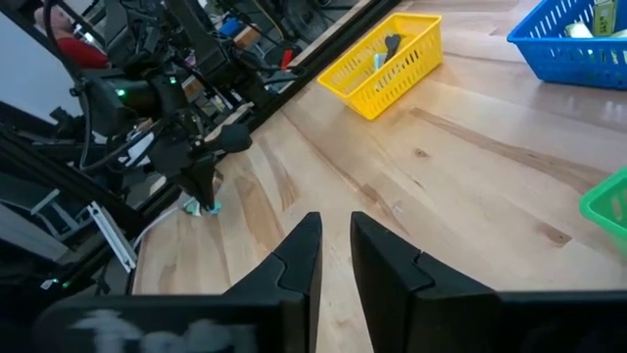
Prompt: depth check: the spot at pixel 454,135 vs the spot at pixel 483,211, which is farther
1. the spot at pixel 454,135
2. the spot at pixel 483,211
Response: 1

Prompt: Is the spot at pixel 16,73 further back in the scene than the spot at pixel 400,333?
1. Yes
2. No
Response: 1

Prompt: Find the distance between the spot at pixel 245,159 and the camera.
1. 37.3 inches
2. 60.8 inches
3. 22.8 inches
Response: 3

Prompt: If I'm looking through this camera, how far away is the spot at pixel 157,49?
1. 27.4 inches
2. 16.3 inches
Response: 2

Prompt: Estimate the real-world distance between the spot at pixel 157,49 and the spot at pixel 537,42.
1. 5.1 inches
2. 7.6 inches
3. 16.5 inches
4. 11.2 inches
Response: 3

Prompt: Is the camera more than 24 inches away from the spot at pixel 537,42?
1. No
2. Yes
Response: 1

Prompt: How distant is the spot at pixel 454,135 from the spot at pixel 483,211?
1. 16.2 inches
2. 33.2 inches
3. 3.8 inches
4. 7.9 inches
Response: 3

